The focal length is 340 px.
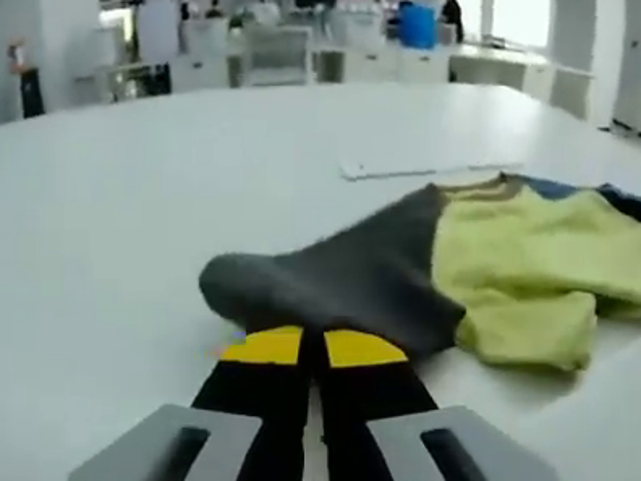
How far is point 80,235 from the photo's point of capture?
1.083 feet

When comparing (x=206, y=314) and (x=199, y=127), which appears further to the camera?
(x=199, y=127)

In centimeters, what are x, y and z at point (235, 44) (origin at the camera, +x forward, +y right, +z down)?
(189.5, -55.0, -124.0)

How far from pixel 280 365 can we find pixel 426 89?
3.090 feet

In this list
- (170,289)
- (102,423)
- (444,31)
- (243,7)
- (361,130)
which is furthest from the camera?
(243,7)

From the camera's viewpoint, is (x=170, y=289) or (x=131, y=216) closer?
(x=170, y=289)

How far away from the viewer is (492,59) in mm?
2227

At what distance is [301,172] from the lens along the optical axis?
0.448m

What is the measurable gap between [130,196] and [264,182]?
0.182 metres

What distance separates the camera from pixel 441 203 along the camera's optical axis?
1.166 feet

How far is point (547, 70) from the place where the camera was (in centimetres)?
223.1

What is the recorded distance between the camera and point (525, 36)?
380.7 centimetres

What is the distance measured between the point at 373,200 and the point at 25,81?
8.068 ft

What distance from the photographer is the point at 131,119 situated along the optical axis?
690 millimetres

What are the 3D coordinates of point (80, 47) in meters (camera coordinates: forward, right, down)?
(1.938, -1.963, -1.462)

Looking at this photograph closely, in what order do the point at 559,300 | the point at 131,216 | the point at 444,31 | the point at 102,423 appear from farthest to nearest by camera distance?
the point at 444,31 → the point at 131,216 → the point at 559,300 → the point at 102,423

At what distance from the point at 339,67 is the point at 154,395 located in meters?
2.329

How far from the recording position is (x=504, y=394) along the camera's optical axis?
184mm

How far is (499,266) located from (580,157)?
41.1 centimetres

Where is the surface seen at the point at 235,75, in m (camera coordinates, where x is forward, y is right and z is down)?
(1.999, -0.557, -1.060)

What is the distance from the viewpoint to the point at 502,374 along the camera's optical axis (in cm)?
19.6

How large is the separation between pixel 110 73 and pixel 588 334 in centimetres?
262.3

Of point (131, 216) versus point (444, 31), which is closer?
point (131, 216)
